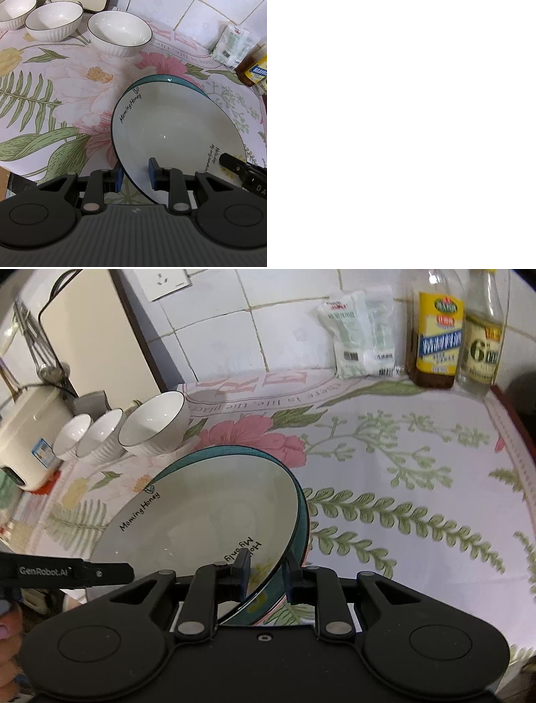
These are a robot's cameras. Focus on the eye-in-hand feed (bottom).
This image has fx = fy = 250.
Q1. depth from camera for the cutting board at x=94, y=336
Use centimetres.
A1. 32.1 cm from the camera.

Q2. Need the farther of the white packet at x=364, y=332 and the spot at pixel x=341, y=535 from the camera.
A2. I'd go with the white packet at x=364, y=332.

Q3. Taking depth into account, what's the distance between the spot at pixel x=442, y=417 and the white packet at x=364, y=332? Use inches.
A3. Close to 6.4 in.

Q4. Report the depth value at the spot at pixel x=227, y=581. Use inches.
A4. The camera is 3.6 in from the spot at pixel x=227, y=581.

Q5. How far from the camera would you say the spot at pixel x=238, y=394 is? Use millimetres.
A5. Estimated at 386 mm.

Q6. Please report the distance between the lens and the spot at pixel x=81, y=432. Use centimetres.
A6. Looks like 44.3 cm.

